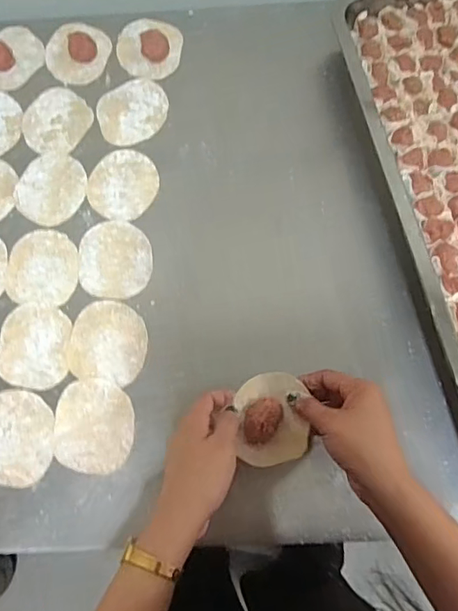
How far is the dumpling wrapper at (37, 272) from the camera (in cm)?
54.1
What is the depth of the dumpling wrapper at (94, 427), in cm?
49.1
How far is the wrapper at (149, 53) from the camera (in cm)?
61.3
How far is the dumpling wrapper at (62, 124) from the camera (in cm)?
59.5
